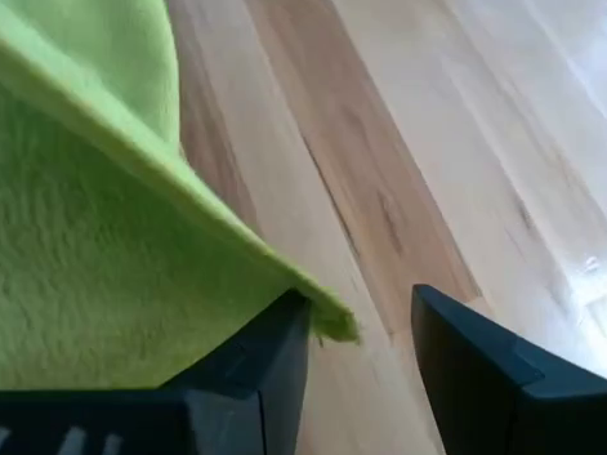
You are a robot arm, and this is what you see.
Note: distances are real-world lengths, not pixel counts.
[INFO] the spot at column 468, row 406 ↔ the spot at column 316, row 382 distance: 0.063 m.
[INFO] the spot at column 141, row 45 ↔ the spot at column 361, row 168 distance: 0.092 m.
[INFO] the spot at column 518, row 148 ↔ the spot at column 427, row 324 distance: 0.144 m.
[INFO] the spot at column 468, row 406 z-depth: 0.071 m.
[INFO] d_depth(the spot at column 518, row 148, the spot at column 427, row 324): 0.106 m.
[INFO] closer to camera (the spot at column 361, row 168 vs the spot at column 154, row 371): The spot at column 154, row 371.
[INFO] nearer of the spot at column 316, row 382 and the spot at column 141, row 45: The spot at column 316, row 382.
